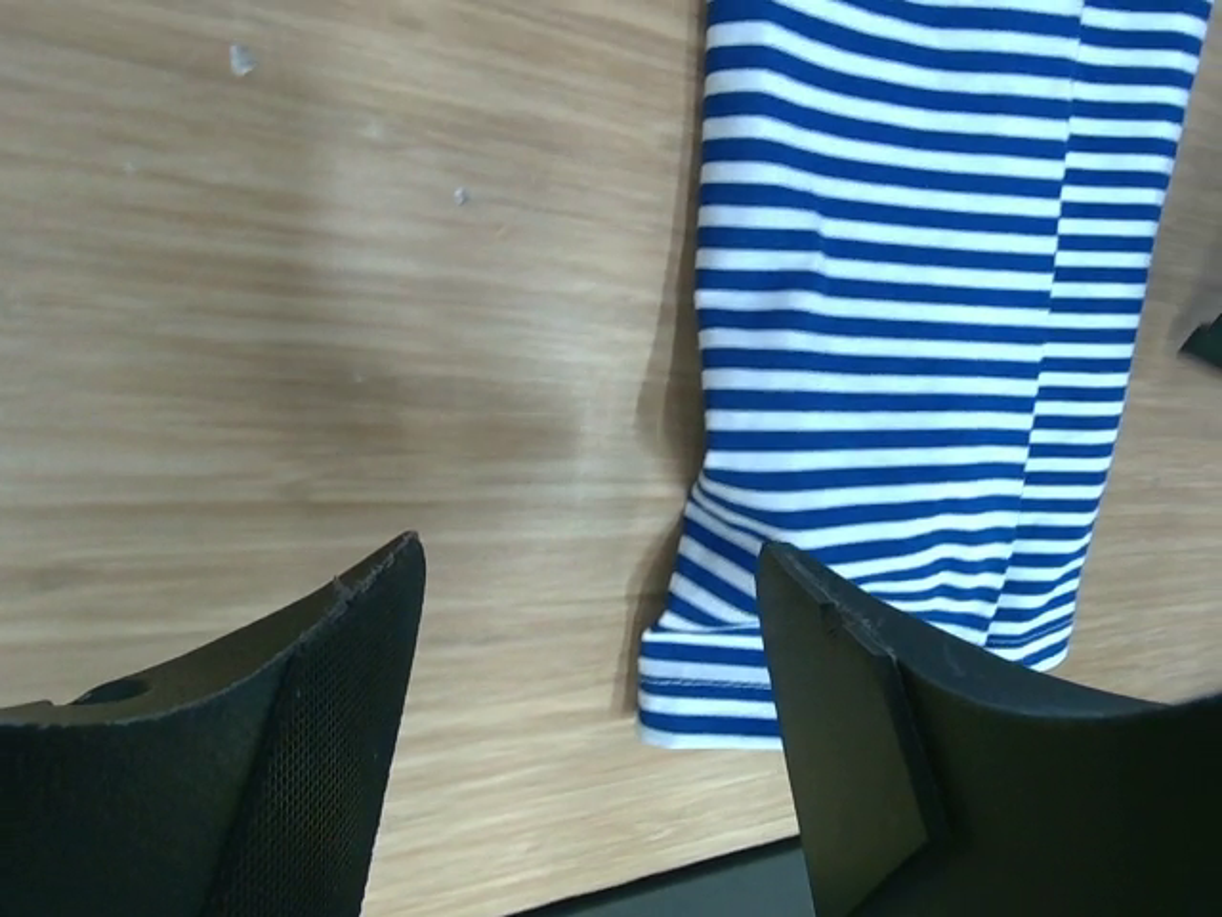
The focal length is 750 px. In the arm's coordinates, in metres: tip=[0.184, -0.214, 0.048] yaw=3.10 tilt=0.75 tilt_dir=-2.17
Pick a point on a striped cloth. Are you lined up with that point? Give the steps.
Striped cloth: pixel (936, 176)
Where the gripper would land if lowered vertically: (527, 500)
Offset right in the picture ≈ 0.103 m
Offset up in the picture ≈ 0.077 m
Picture right, in the arm's axes = (cos(yaw), sin(yaw)) = (cos(3.10), sin(3.10)) = (-0.999, 0.042)
Picture up, in the arm's axes = (-sin(yaw), cos(yaw)) = (-0.042, -0.999)
Move = offset right × picture right + offset up × picture up = 0.103 × (-0.999, 0.042) + 0.077 × (-0.042, -0.999) = (-0.106, -0.073) m
Target = tip + move = (0.184, -0.214) + (-0.106, -0.073) = (0.078, -0.287) m
Length of the move = √((-0.106)² + (-0.073)²) = 0.129 m
Lined up (within 0.02 m)? 0.129 ≥ 0.02, so no
